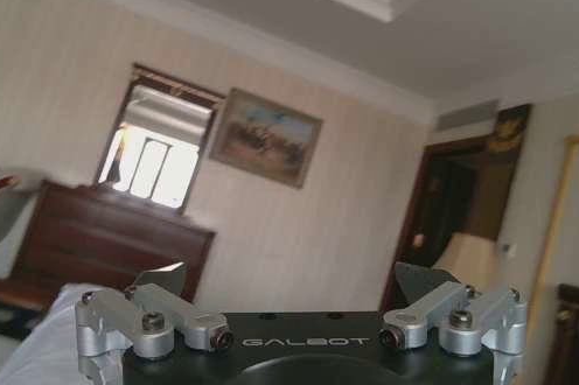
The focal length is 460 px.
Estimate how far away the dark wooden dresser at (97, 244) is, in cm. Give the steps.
Real size: about 111.5 cm
Edges: (29, 226), (201, 272)
Size in the image = sqrt((201 - 29)^2 + (272 - 226)^2) = 178 px
Distance = focal length * real size / size in the image = 460 * 111.5 / 178 = 288.1 cm
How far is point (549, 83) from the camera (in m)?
2.770
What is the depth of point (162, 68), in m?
3.517
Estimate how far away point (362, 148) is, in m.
3.852
